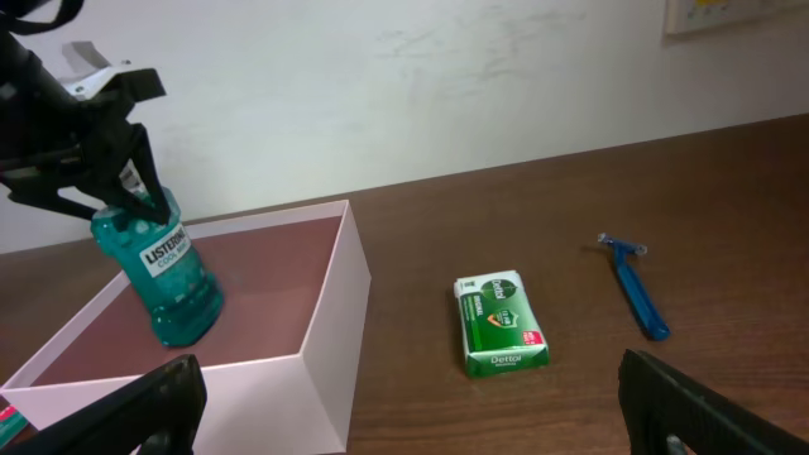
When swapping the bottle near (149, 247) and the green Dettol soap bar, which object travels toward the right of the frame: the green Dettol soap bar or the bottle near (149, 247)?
The bottle.
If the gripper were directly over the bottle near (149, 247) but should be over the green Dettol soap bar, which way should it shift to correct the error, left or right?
Right.
